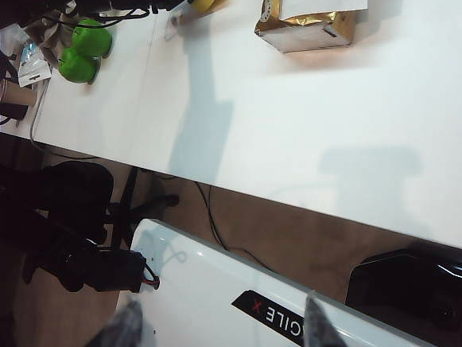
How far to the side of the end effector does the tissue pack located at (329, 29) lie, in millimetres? 71 millimetres right, more or less.
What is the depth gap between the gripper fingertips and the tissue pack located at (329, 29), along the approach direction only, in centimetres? Roughly 30.6 centimetres ahead of the tips.
